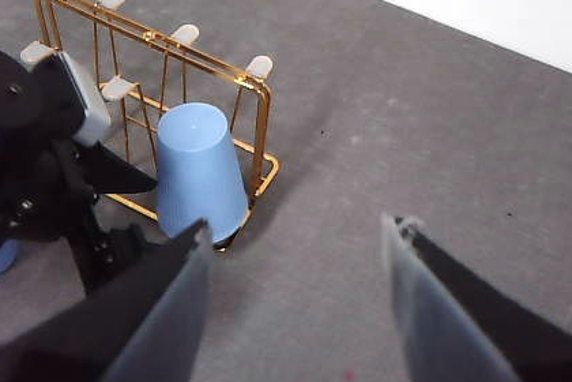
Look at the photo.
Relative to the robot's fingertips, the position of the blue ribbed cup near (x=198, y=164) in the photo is higher.
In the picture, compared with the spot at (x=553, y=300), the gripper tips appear higher.
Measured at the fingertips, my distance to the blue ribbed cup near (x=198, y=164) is 14 inches.
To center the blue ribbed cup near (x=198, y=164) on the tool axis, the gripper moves 3 inches left and 5 inches down.
